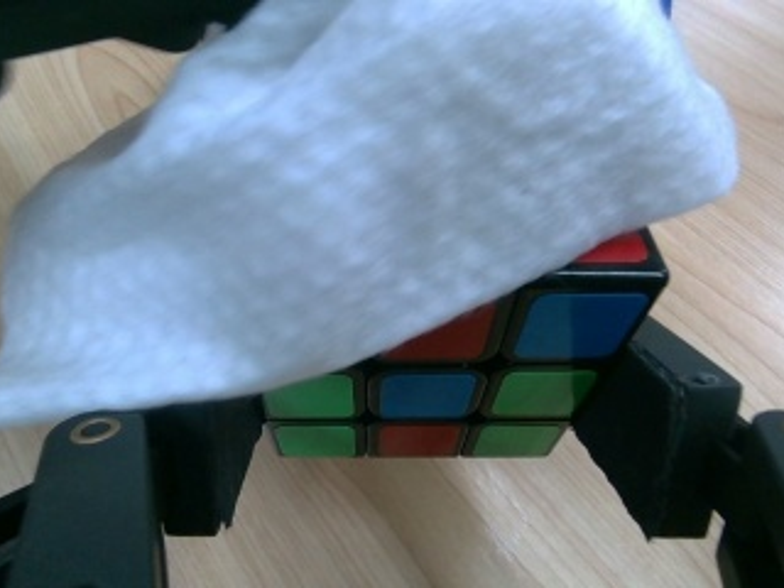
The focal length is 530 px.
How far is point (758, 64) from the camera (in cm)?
24.5
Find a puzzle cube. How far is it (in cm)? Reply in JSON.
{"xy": [466, 373], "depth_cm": 7.9}
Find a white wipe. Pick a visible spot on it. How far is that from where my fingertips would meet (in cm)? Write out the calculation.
Where the fingertips would meet: pixel (413, 324), depth ~ 11.2 cm
White wipe: pixel (344, 209), depth ~ 6.7 cm
Ahead = object depth - fingertip depth = 6.7 - 11.2 = -4.5 cm
Right of the fingertips ~ -1.2 cm
Down from the fingertips ~ -1.7 cm
Distance = sqrt(ahead**2 + right**2 + down**2) = sqrt((-4.5)**2 + (-1.2)**2 + (-1.7)**2) = 5.0 cm
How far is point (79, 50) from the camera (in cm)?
22.7
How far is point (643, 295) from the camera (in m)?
0.065
